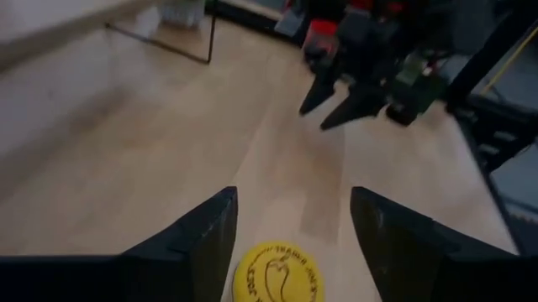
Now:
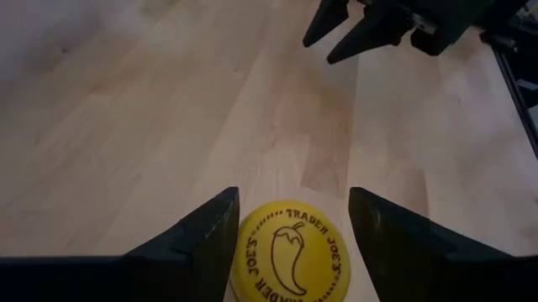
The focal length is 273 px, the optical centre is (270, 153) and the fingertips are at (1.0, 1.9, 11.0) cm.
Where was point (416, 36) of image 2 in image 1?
[390, 111]
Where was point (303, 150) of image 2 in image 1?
[301, 202]
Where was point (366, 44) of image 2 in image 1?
[351, 115]
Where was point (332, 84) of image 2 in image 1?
[324, 148]
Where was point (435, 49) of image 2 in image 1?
[406, 121]
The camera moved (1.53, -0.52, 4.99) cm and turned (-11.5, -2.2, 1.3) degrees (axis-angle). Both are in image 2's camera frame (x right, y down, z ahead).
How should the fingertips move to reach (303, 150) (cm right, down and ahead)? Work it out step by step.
Same point in image 1: (301, 202)
Lens distortion: small
With the camera's turn undone = (301, 202) rotated by (11.5, 2.2, -1.3) degrees = (312, 146)
Parallax in x = 312 - 303 = 9 px, too small to triangulate
Depth ≈ 26.9 cm
Right of the camera = (x - centre x) * depth / focal length = (303 - 270) * 26.9 / 273 = 3.3 cm
Down from the camera = (y - centre y) * depth / focal length = (150 - 153) * 26.9 / 273 = -0.3 cm
Offset = (right, down, depth) - fingertips = (3.3, -0.3, 26.9) - (1.0, 1.9, 11.0) = (2.3, -2.2, 15.9) cm
Is that point where the fingertips would close? no
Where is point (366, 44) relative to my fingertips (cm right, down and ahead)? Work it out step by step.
Same point in image 1: (351, 115)
Lens distortion: small, but the point shifts too little to triangulate reliably
Depth ≈ 28.7 cm
Right of the camera ≈ 10.2 cm
Down from the camera ≈ -11.6 cm
Offset = (right, down, depth) - fingertips = (10.2, -11.6, 28.7) - (1.0, 1.9, 11.0) = (9.2, -13.5, 17.7) cm
Is that point where the fingertips would close? no
